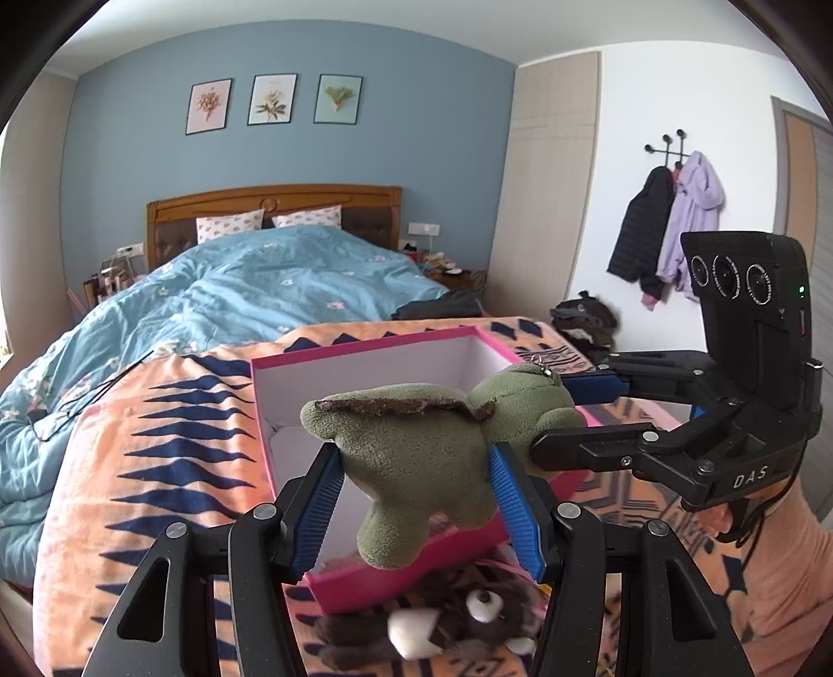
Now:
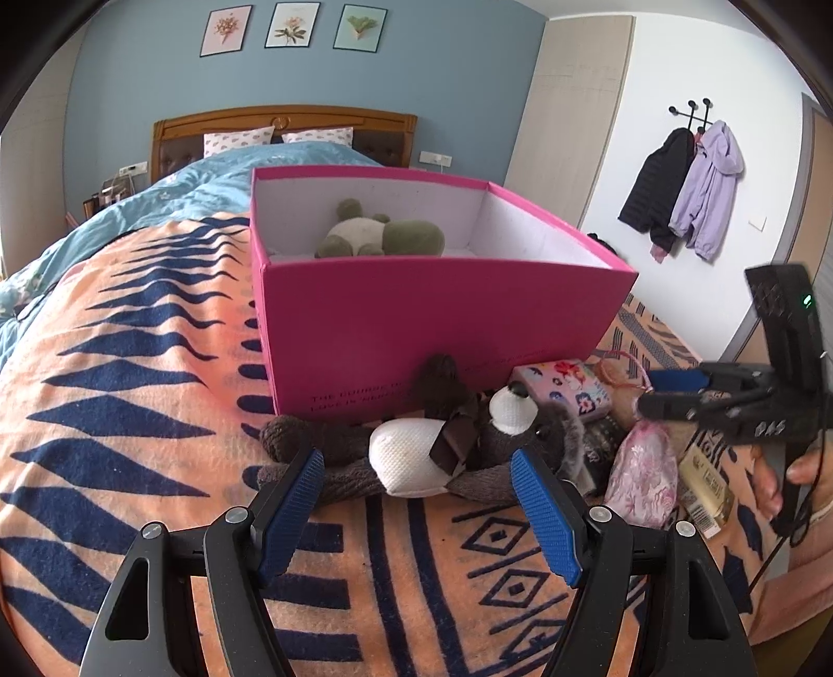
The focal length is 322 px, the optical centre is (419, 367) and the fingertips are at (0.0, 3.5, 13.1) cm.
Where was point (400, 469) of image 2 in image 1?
[410, 648]
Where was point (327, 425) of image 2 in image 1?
[358, 617]
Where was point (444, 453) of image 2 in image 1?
[438, 638]
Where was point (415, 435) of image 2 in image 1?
[419, 624]
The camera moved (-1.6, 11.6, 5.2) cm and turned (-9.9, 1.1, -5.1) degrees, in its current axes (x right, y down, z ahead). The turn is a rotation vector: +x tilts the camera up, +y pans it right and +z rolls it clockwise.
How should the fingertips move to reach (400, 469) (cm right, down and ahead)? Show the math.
In image 1: (410, 648)
Lens distortion: too large to triangulate
Depth by eye ≈ 13.7 cm
Right of the camera ≈ -0.8 cm
Down from the camera ≈ 4.5 cm
Offset = (right, down, depth) - fingertips = (-0.8, 4.5, 13.7) - (0.0, 3.5, 13.1) = (-0.8, 1.0, 0.6) cm
Between the fingers? maybe
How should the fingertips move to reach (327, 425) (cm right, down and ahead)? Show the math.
In image 1: (358, 617)
Lens distortion: too large to triangulate
Depth by eye ≈ 15.7 cm
Right of the camera ≈ -4.7 cm
Down from the camera ≈ 2.9 cm
Offset = (right, down, depth) - fingertips = (-4.7, 2.9, 15.7) - (0.0, 3.5, 13.1) = (-4.7, -0.6, 2.6) cm
Between the fingers? no
